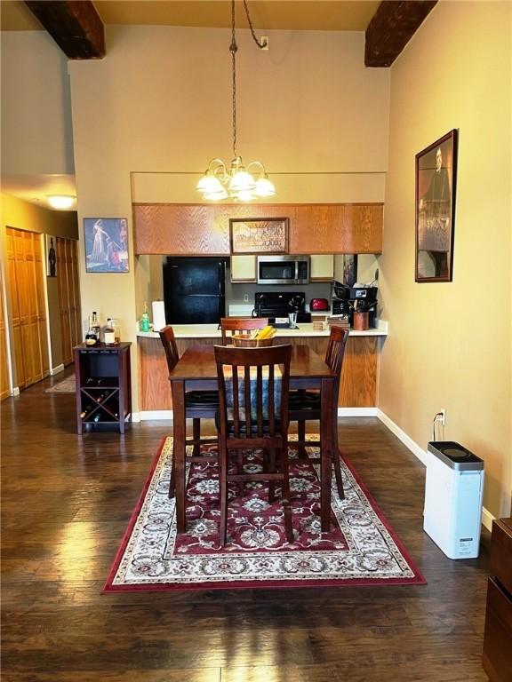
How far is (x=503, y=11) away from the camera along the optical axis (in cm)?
226

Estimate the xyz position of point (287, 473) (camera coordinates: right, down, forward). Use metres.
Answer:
(0.17, 0.70, 2.35)

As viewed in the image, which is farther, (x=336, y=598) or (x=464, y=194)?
(x=464, y=194)

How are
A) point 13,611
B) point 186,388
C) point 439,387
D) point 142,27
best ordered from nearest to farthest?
point 13,611
point 186,388
point 439,387
point 142,27

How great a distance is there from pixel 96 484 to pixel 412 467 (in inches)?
88.1

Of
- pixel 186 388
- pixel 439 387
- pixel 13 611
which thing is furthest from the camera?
pixel 439 387

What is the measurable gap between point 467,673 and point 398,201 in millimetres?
3362

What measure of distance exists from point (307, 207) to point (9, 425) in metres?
3.57

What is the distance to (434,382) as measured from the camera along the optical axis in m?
3.15

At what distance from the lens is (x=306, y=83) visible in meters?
4.09

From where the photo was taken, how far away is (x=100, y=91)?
13.1 feet

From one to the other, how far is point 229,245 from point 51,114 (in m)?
2.04

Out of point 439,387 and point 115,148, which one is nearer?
point 439,387

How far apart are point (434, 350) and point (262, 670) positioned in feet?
7.45

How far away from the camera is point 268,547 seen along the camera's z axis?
2305mm

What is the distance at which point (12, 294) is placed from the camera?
546 cm

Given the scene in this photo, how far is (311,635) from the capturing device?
5.73 feet

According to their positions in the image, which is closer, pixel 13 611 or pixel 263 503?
pixel 13 611

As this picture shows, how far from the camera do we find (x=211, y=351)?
329 cm

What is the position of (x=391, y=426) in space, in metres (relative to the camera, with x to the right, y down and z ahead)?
(1.23, 0.78, 4.06)

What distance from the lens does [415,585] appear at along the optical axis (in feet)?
6.63

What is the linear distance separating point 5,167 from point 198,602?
413cm

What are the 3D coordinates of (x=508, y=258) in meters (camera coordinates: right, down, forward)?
(1.26, -0.41, 2.22)
